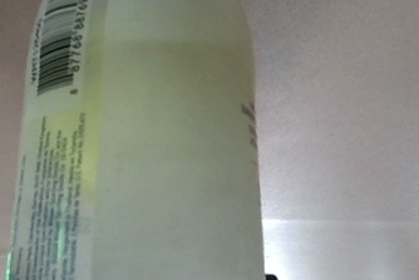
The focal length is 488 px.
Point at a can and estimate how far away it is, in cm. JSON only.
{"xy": [138, 209], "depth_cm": 11.2}
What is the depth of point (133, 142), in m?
0.116
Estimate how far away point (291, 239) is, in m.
0.550
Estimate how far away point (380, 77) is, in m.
0.243
